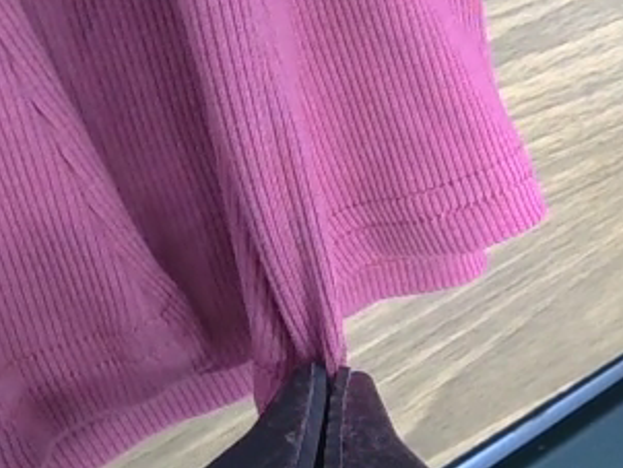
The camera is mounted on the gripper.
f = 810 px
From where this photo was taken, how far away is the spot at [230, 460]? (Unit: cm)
9.7 cm or so.
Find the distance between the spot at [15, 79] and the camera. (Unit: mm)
Roughly 143 mm from the viewpoint.
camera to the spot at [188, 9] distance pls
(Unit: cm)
It's about 13.6 cm away.
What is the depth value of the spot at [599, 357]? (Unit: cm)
It's about 25.4 cm away.
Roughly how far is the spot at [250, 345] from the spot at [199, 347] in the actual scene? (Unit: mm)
Just about 11 mm.
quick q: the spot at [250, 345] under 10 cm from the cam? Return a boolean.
False
